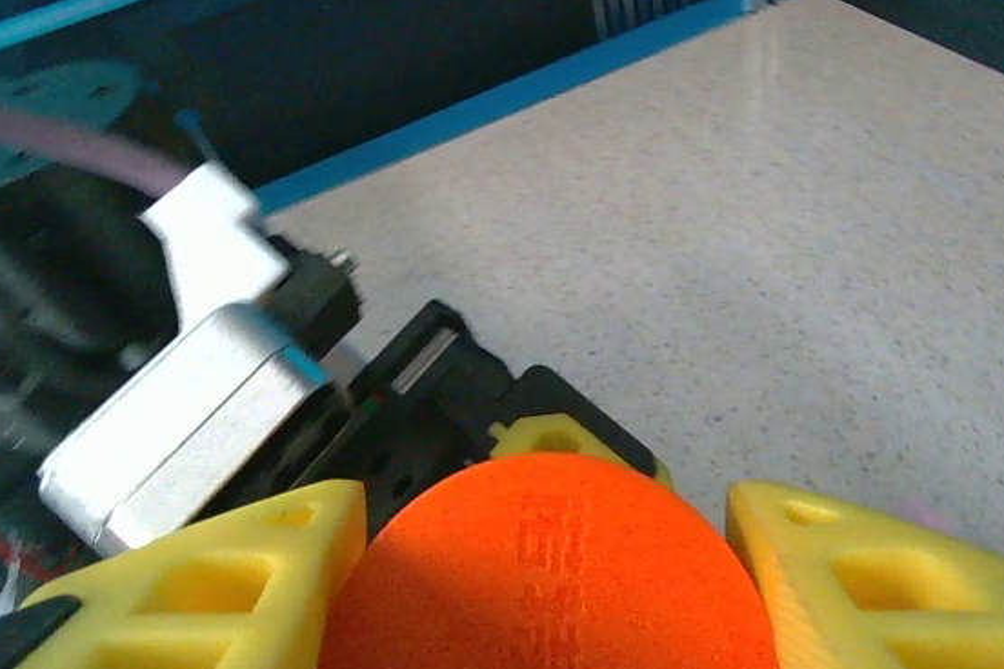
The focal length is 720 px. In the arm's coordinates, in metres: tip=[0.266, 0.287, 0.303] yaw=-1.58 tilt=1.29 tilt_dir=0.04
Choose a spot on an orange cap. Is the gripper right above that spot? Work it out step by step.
Orange cap: at (550, 568)
Where the gripper would land: (549, 517)
Error right in the picture ~ 0.003 m
Error up in the picture ~ -0.013 m
Picture right, in the arm's axes = (cos(yaw), sin(yaw)) = (cos(-1.58), sin(-1.58)) = (-0.009, -1.000)
Picture up, in the arm's axes = (-sin(yaw), cos(yaw)) = (1.000, -0.009)
Move = error right * picture right + error up * picture up = 0.003 * (-0.009, -1.000) + (-0.013) * (1.000, -0.009) = (-0.013, -0.003) m
Goal = tip + move = (0.266, 0.287) + (-0.013, -0.003) = (0.253, 0.284) m
Distance to move = sqrt((-0.013)**2 + (-0.003)**2) = 0.013 m
Lined up (within 0.02 m)? 0.013 < 0.02, so yes
